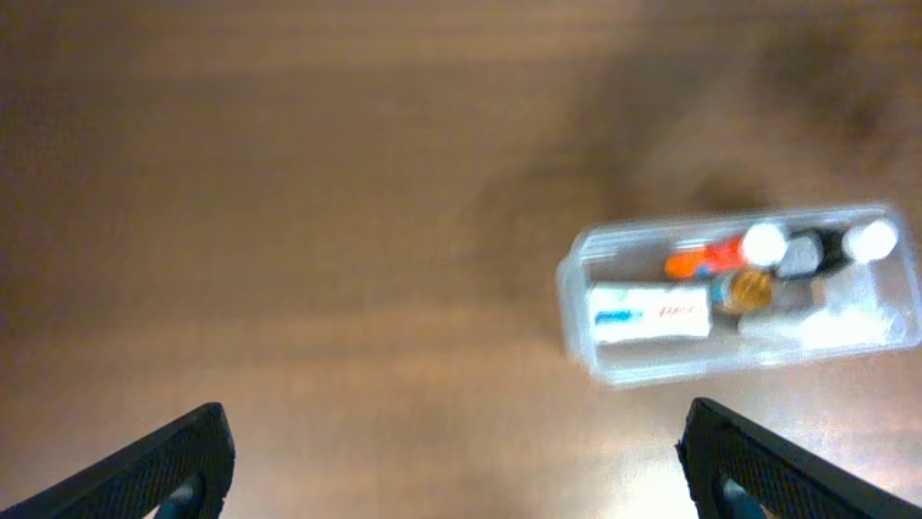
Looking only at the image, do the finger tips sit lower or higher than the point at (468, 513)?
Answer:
higher
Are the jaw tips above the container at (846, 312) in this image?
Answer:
no
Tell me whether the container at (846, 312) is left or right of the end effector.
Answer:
right
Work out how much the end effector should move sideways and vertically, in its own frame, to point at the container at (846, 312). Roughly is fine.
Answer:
0.33 meters to the right, 0.14 meters down
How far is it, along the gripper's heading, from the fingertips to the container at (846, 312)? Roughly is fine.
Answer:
0.27 meters
